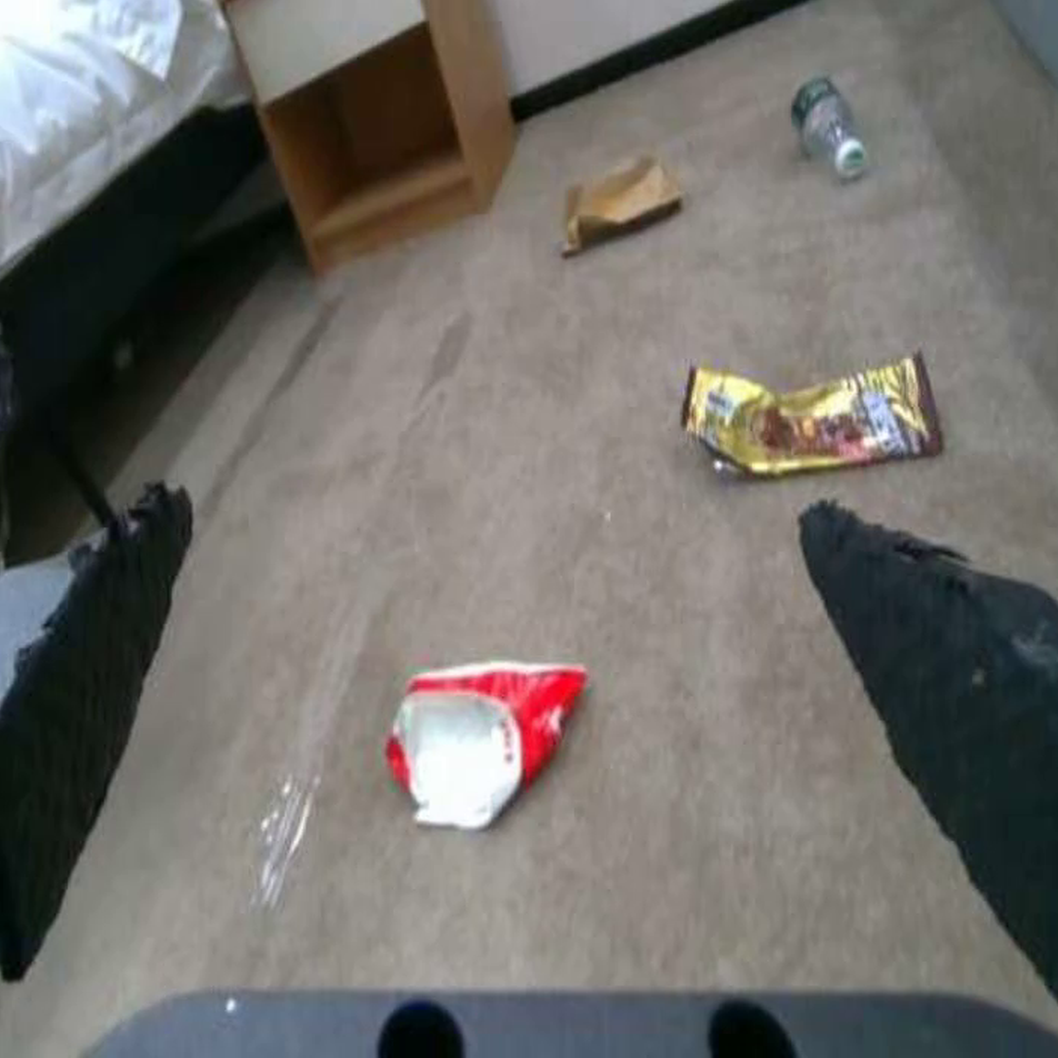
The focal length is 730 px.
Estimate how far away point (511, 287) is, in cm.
112.9
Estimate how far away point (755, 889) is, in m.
0.435
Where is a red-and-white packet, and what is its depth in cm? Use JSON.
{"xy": [481, 736], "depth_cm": 55.2}
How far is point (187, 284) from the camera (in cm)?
199.5
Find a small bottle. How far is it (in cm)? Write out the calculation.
Location: (831, 125)
Endpoints: (805, 83), (852, 178)
Size in the image = sqrt((852 - 805)**2 + (178 - 83)**2) = 106 px
True size ~ 14.1 cm
Distance = focal length * true size / size in the image = 730 * 14.1 / 106 = 97.1 cm
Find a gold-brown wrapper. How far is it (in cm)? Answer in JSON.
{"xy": [813, 416], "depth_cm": 64.5}
